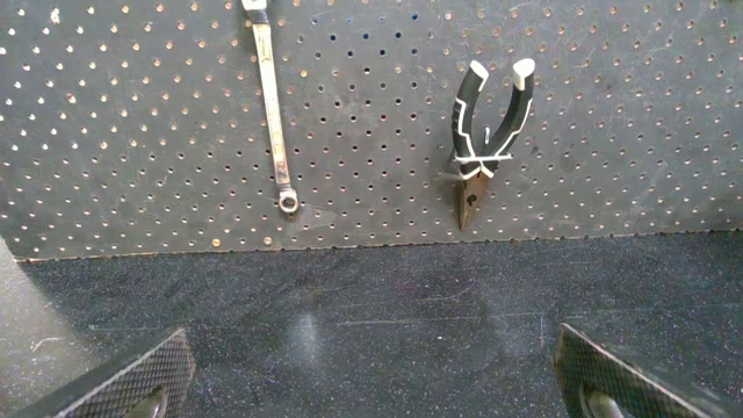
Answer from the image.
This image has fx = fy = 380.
do i go right to grab the wrench at pixel (275,105)? no
Looking through the wrist camera, do I go up or down to face the wrench at pixel (275,105) head-on? Answer in a sentence. I'd say up.
How much more must the gripper move forward for its fingers to be level with the wrench at pixel (275,105)? Measure in cm. Tell me briefly. 24.4 centimeters more.
